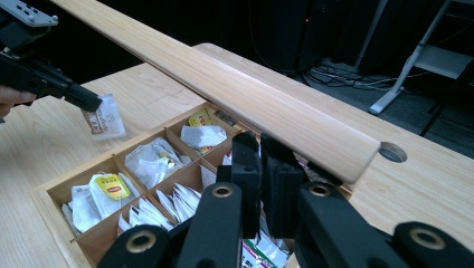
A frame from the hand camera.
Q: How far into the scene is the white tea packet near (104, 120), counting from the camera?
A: Its depth is about 35.4 centimeters.
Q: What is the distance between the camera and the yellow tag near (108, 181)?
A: Maybe 25.6 centimeters.
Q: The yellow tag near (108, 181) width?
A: Close to 2.0 centimeters.
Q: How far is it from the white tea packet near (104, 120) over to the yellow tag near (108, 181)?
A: Approximately 13.3 centimeters.
